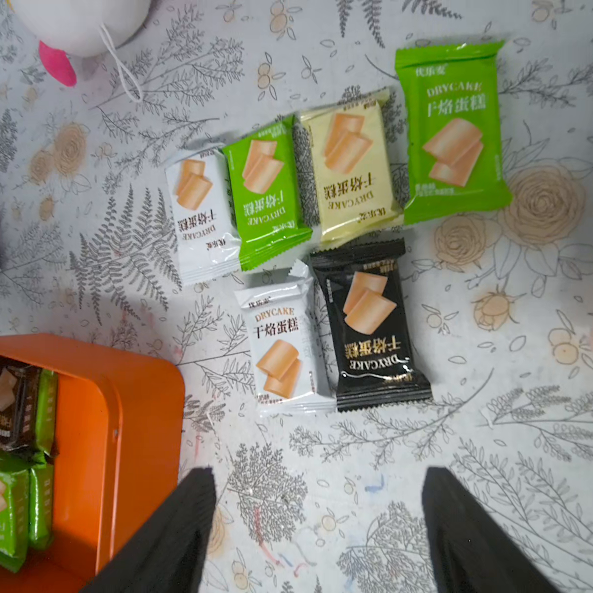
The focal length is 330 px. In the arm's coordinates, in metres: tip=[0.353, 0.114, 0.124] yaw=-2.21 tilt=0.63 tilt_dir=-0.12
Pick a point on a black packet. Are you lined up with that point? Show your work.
Black packet: pixel (380, 377)
Where the gripper would land if it went straight down: (380, 406)
Offset right in the picture: about 0.001 m
Offset up in the picture: about 0.015 m
Picture right, in the arm's axes = (cos(yaw), sin(yaw)) = (cos(-2.21), sin(-2.21)) = (-0.597, -0.803)
Picture up, in the arm's axes = (-sin(yaw), cos(yaw)) = (0.803, -0.597)
Move = offset right * picture right + offset up * picture up = 0.001 * (-0.597, -0.803) + 0.015 * (0.803, -0.597) = (0.011, -0.010) m
Target = tip + move = (0.353, 0.114) + (0.011, -0.010) = (0.364, 0.104) m
Length of the move = sqrt(0.011^2 + (-0.010)^2) = 0.015 m
Lined up (within 0.02 m)? 0.015 < 0.02, so yes
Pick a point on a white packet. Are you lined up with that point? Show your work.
White packet: pixel (288, 369)
Where the gripper would land if it went straight down: (380, 406)
Offset right in the picture: about -0.055 m
Offset up in the picture: about 0.017 m
Picture right, in the arm's axes = (cos(yaw), sin(yaw)) = (cos(-2.21), sin(-2.21)) = (-0.597, -0.803)
Picture up, in the arm's axes = (-sin(yaw), cos(yaw)) = (0.803, -0.597)
Move = offset right * picture right + offset up * picture up = -0.055 * (-0.597, -0.803) + 0.017 * (0.803, -0.597) = (0.046, 0.034) m
Target = tip + move = (0.353, 0.114) + (0.046, 0.034) = (0.399, 0.148) m
Length of the move = sqrt(0.046^2 + 0.034^2) = 0.057 m
Lined up (within 0.02 m)? 0.057 >= 0.02, so no
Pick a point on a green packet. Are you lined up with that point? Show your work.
Green packet: pixel (449, 75)
Where the gripper would land if it went straight down: (380, 406)
Offset right in the picture: about 0.039 m
Offset up in the picture: about 0.161 m
Picture right, in the arm's axes = (cos(yaw), sin(yaw)) = (cos(-2.21), sin(-2.21)) = (-0.597, -0.803)
Picture up, in the arm's axes = (-sin(yaw), cos(yaw)) = (0.803, -0.597)
Move = offset right * picture right + offset up * picture up = 0.039 * (-0.597, -0.803) + 0.161 * (0.803, -0.597) = (0.106, -0.127) m
Target = tip + move = (0.353, 0.114) + (0.106, -0.127) = (0.459, -0.013) m
Length of the move = sqrt(0.106^2 + (-0.127)^2) = 0.165 m
Lined up (within 0.02 m)? 0.165 >= 0.02, so no
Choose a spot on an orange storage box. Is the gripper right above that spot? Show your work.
Orange storage box: pixel (120, 396)
Where the gripper would land if it went straight down: (380, 406)
Offset right in the picture: about -0.148 m
Offset up in the picture: about 0.001 m
Picture right, in the arm's axes = (cos(yaw), sin(yaw)) = (cos(-2.21), sin(-2.21)) = (-0.597, -0.803)
Picture up, in the arm's axes = (-sin(yaw), cos(yaw)) = (0.803, -0.597)
Move = offset right * picture right + offset up * picture up = -0.148 * (-0.597, -0.803) + 0.001 * (0.803, -0.597) = (0.089, 0.118) m
Target = tip + move = (0.353, 0.114) + (0.089, 0.118) = (0.442, 0.232) m
Length of the move = sqrt(0.089^2 + 0.118^2) = 0.148 m
Lined up (within 0.02 m)? 0.148 >= 0.02, so no
